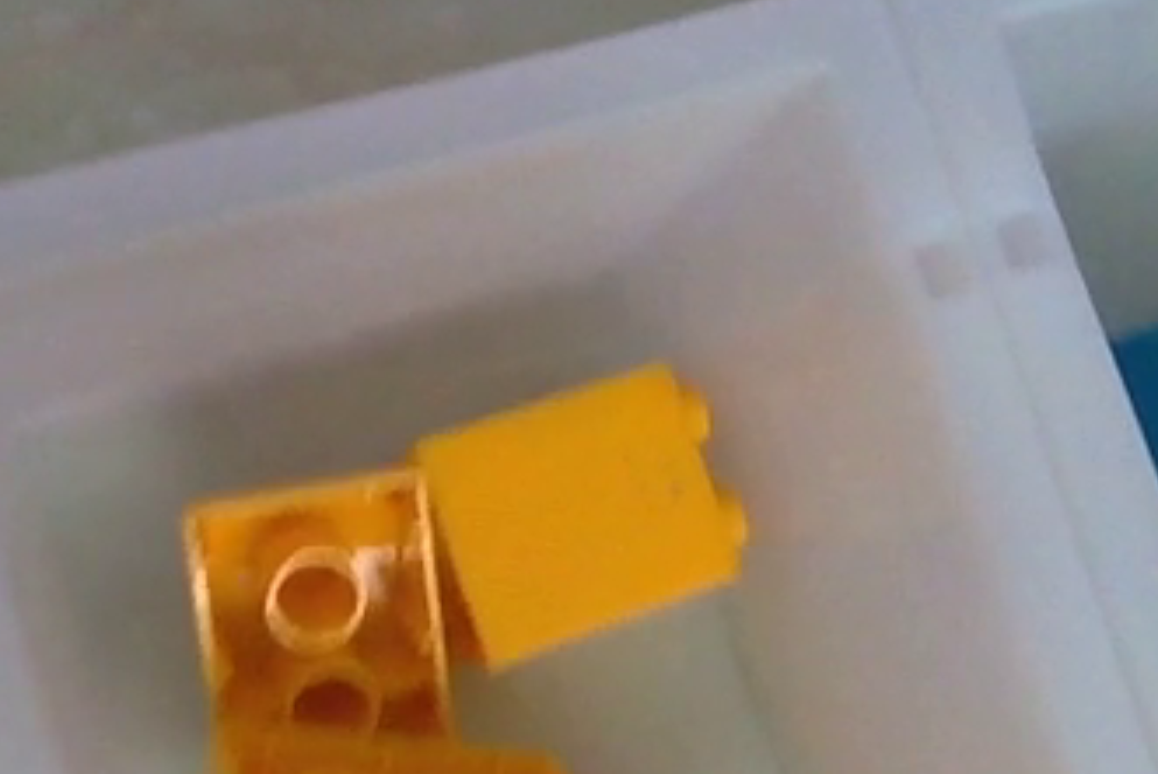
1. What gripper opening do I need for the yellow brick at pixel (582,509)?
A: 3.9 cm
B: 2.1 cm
A
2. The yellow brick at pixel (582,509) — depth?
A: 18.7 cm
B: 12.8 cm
A
